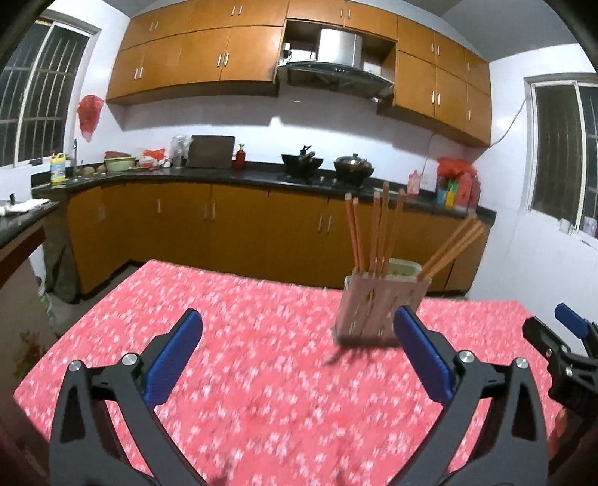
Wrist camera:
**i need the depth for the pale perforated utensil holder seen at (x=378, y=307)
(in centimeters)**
33.5 cm.

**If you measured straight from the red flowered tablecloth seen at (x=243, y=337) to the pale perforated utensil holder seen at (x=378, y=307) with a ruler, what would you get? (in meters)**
Just about 0.223 m.

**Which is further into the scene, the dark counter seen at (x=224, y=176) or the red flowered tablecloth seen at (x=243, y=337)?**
It's the dark counter.

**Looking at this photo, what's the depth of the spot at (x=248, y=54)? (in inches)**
49.3 in from the camera.

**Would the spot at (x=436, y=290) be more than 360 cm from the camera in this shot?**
no

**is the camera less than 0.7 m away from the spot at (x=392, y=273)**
yes

